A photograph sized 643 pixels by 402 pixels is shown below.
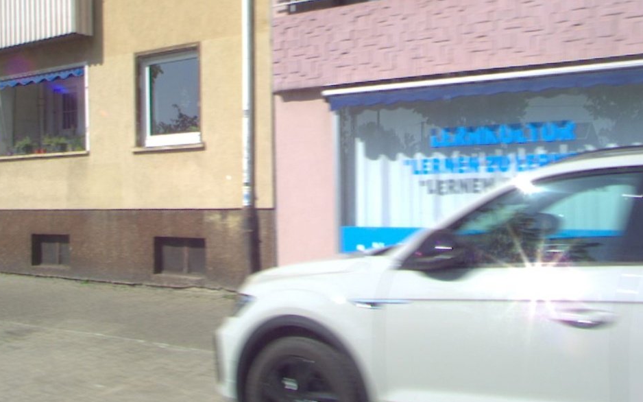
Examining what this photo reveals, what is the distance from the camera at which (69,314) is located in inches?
316

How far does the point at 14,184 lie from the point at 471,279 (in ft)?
35.3

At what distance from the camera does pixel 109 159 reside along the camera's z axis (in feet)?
34.4

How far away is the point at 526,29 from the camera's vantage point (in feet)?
23.2

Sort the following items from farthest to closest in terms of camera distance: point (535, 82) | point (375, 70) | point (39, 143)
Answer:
point (39, 143)
point (375, 70)
point (535, 82)

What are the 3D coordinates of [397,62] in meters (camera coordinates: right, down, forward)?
(0.88, -1.55, 7.81)

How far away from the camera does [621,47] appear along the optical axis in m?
6.61

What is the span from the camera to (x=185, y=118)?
11.9 meters

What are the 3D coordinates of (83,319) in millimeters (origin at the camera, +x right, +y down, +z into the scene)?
(-2706, 1298, 7694)

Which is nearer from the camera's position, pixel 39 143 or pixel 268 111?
pixel 268 111

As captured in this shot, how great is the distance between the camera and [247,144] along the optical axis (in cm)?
889

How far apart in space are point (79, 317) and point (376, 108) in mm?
4257

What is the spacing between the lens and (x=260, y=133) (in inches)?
350

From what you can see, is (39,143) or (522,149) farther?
(39,143)

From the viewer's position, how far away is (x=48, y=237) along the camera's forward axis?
38.1ft

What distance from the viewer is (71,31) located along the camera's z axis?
10307mm

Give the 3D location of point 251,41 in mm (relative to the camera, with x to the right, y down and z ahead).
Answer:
(-918, -2026, 8868)

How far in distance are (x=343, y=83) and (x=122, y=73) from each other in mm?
4048

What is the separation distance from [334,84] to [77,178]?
504 centimetres

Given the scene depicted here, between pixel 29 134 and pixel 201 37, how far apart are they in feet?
17.5

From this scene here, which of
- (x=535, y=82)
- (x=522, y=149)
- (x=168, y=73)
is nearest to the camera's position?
(x=535, y=82)

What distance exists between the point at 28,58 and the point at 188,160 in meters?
4.12

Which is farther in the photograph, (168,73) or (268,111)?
(168,73)
